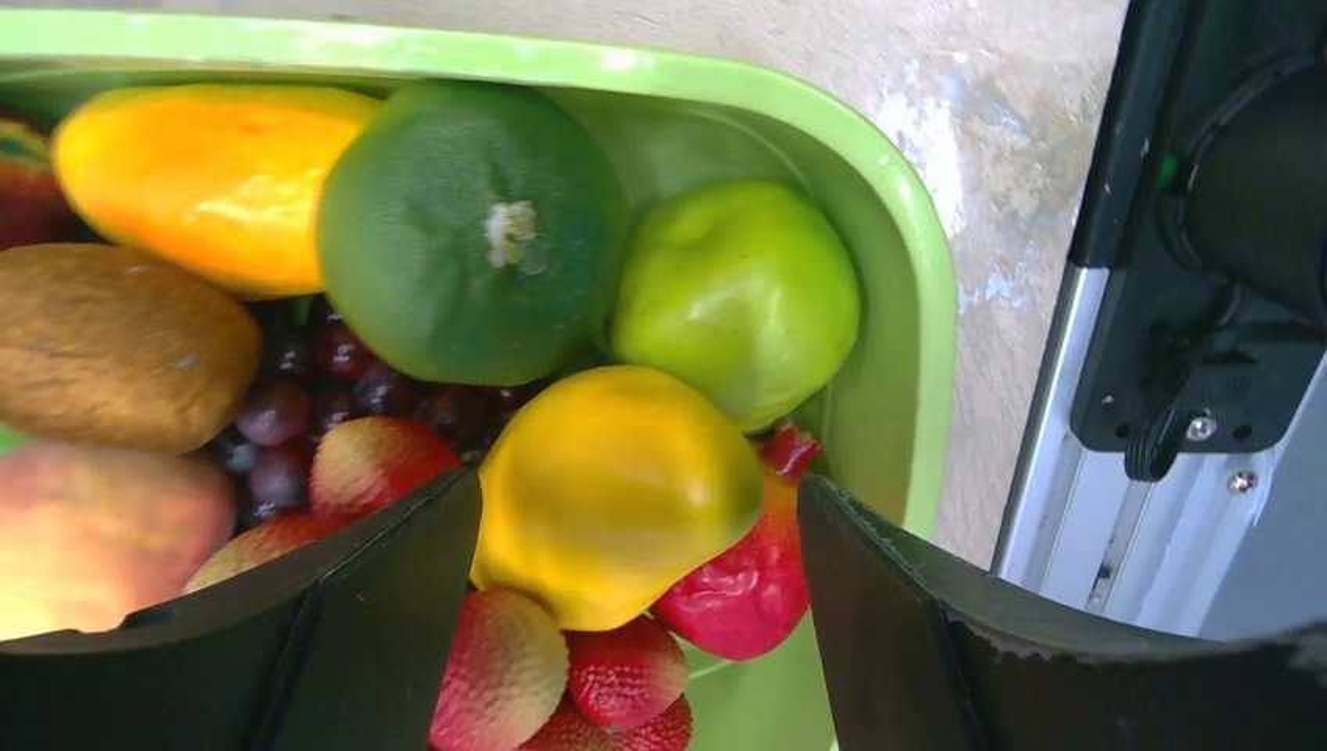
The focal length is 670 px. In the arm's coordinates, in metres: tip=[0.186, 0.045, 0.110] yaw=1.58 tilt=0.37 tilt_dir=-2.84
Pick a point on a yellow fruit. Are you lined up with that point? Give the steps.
Yellow fruit: pixel (620, 470)
Spot straight below the gripper: (637, 491)
Gap right in the picture ≈ -0.003 m
Gap up in the picture ≈ 0.007 m
Picture right, in the arm's axes = (cos(yaw), sin(yaw)) = (cos(1.58), sin(1.58)) = (-0.009, 1.000)
Picture up, in the arm's axes = (-sin(yaw), cos(yaw)) = (-1.000, -0.009)
Move = gap right * picture right + gap up * picture up = -0.003 * (-0.009, 1.000) + 0.007 * (-1.000, -0.009) = (-0.007, -0.003) m
Target = tip + move = (0.186, 0.045) + (-0.007, -0.003) = (0.179, 0.042) m
Distance to move = sqrt((-0.007)^2 + (-0.003)^2) = 0.008 m
Lined up (within 0.02 m)? 0.008 < 0.02, so yes
